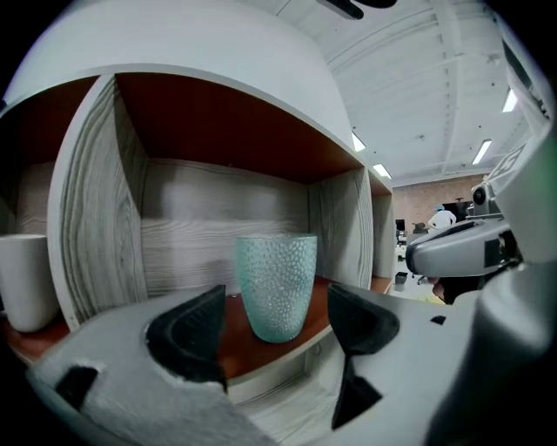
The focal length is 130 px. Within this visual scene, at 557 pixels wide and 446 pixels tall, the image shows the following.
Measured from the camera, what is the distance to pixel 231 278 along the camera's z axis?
189 millimetres

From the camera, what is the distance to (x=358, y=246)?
0.196 meters

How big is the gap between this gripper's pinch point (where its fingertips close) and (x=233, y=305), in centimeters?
10.5

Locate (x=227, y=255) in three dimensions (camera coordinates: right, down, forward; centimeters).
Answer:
(-7.8, 5.1, 18.8)

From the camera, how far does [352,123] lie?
5.777ft

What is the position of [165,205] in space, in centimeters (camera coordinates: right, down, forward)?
(-15.0, -2.2, 14.1)

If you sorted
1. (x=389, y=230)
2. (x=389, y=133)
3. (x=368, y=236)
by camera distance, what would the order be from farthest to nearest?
(x=389, y=133) → (x=389, y=230) → (x=368, y=236)

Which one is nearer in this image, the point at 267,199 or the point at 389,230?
the point at 267,199

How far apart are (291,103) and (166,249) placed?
0.425m

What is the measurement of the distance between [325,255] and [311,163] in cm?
17.6

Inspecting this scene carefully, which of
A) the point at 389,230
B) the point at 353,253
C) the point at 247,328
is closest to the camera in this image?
the point at 247,328

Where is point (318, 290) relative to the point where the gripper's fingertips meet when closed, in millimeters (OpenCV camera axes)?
(58, 63, 92)

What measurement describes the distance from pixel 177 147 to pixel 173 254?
13.6 centimetres

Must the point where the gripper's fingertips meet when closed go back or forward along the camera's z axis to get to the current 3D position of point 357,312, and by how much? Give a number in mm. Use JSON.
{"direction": "back", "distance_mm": 59}

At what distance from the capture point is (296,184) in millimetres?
272

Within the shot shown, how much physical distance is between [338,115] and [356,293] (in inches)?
25.88

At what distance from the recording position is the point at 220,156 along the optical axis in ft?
0.521

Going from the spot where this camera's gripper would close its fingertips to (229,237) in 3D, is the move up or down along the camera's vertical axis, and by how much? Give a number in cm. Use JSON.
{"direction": "up", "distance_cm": 3.0}

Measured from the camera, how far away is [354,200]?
7.87 inches

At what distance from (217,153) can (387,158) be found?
161.80 inches

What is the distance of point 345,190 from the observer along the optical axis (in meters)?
0.214

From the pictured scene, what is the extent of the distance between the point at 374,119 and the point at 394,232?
245.7 cm

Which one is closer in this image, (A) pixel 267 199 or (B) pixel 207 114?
(B) pixel 207 114

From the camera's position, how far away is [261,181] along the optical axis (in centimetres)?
22.5

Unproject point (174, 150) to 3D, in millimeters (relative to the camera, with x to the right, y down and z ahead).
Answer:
(-130, -89, 126)

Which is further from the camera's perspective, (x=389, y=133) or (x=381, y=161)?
(x=381, y=161)

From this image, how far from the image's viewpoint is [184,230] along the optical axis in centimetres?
15.5
